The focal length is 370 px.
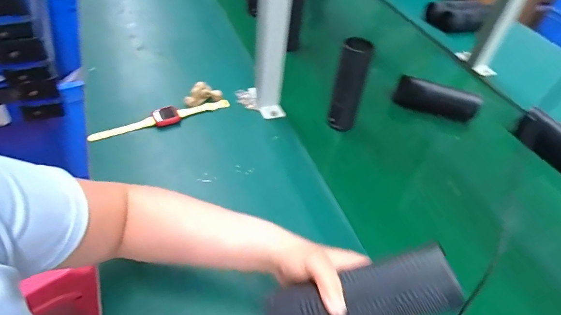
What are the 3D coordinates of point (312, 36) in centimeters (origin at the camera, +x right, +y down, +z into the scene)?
(11.8, -45.2, 137.0)

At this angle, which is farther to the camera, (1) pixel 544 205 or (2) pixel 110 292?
(1) pixel 544 205

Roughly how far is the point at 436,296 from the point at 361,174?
18.68 inches

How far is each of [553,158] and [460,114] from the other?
0.18 metres

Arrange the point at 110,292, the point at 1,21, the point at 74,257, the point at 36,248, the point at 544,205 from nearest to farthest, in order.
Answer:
the point at 36,248
the point at 74,257
the point at 110,292
the point at 1,21
the point at 544,205

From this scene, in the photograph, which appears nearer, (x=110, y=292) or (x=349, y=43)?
(x=110, y=292)

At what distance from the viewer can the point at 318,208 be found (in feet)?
1.91

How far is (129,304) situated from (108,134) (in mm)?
282

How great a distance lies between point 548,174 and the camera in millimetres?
712

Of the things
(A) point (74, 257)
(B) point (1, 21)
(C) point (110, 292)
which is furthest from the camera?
(B) point (1, 21)

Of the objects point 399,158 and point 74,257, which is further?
point 399,158

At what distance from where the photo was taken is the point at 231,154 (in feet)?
2.00

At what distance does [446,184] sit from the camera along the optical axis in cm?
75.6

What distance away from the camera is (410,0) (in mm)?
1385

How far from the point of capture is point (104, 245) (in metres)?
0.37

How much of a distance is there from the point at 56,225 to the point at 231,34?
82.6 centimetres

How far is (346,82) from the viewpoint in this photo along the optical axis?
641mm

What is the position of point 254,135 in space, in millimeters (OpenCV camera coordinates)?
(-46, -40, 647)

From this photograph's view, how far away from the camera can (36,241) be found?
0.924 ft

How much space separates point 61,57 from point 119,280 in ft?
3.09

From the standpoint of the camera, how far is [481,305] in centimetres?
71.2

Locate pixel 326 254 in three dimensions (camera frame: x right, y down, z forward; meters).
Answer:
(0.043, 0.091, 0.344)

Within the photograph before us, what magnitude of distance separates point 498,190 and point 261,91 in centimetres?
50.8
